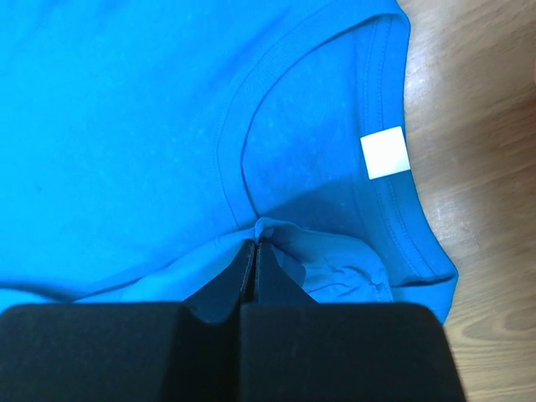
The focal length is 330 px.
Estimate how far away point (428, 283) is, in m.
0.20
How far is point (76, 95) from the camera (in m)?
0.25
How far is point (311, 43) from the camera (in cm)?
19.3
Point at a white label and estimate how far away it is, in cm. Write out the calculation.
Pixel: (383, 146)
Edges: (380, 132), (390, 174)
Apparent size = sqrt((390 - 380)**2 + (174 - 132)**2) = 43 px
Physical size ~ 2.6 cm
Depth = focal length * physical size / apparent size = 330 * 2.6 / 43 = 20.0 cm
